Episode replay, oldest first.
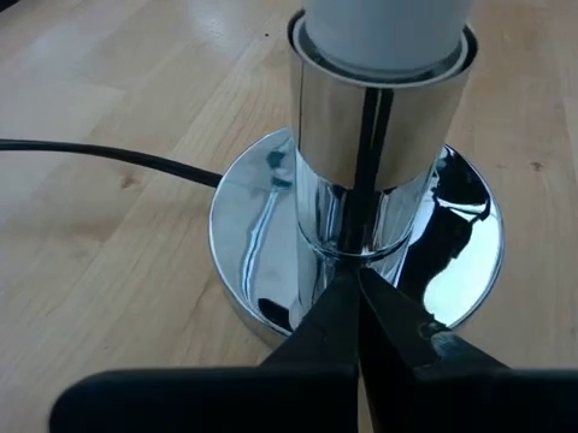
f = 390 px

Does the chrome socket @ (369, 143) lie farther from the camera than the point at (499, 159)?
No

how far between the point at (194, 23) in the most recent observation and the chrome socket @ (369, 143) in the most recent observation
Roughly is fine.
21 cm

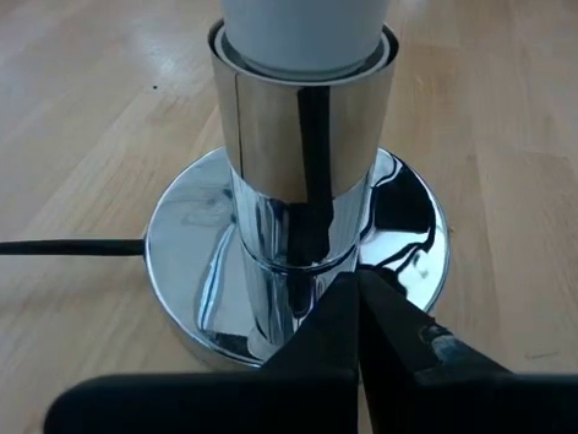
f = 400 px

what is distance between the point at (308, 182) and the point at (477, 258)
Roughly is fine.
7 cm

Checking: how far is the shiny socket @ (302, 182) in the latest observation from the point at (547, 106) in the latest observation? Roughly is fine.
15 cm

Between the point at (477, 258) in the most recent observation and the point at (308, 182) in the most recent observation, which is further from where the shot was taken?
The point at (477, 258) in the most recent observation

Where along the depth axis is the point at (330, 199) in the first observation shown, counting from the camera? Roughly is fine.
10 cm

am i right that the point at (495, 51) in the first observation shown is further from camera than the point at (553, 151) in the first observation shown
Yes

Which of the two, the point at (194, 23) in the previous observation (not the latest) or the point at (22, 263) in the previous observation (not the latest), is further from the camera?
The point at (194, 23) in the previous observation (not the latest)

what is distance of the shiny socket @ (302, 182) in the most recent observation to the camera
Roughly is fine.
10 cm

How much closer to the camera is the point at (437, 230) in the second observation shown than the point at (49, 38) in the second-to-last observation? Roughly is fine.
11 cm

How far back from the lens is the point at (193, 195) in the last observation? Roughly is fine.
15 cm

